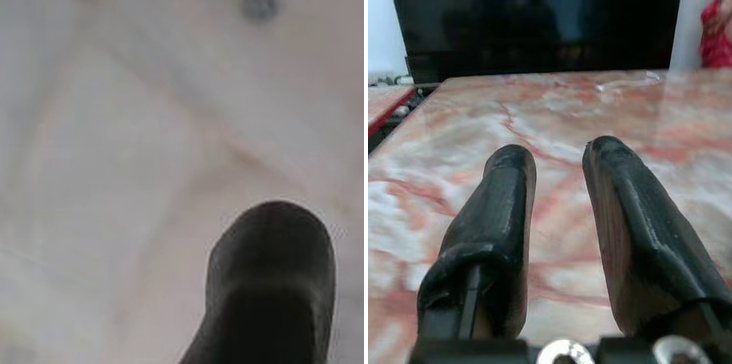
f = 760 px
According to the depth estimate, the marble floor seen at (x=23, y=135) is 0.669 m from the camera.
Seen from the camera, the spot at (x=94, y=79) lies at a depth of 0.653 m.
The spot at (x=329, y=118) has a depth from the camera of 0.601 m.
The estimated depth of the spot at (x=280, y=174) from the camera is 0.611 m.
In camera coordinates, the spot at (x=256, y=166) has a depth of 0.616 m.
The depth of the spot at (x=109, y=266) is 0.647 m.
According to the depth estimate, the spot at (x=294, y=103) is 0.609 m from the camera.
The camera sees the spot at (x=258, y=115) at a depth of 0.616 m.
